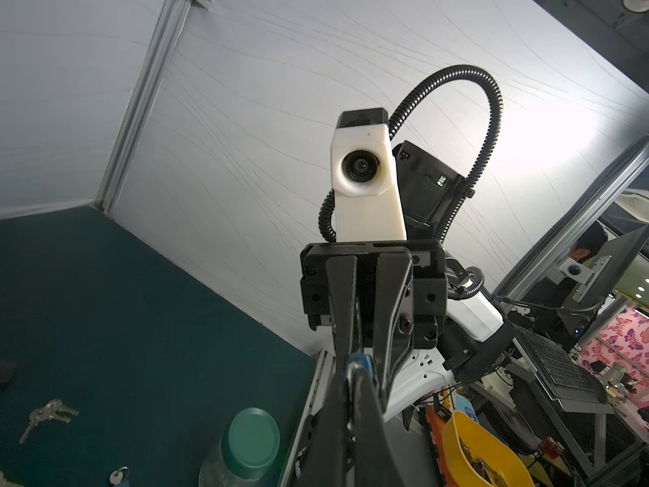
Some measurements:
remaining TCP advance to the green-lidded jar at pixel <241, 457>: 0.143 metres
the green-lidded jar at pixel <241, 457> left/right of gripper: left
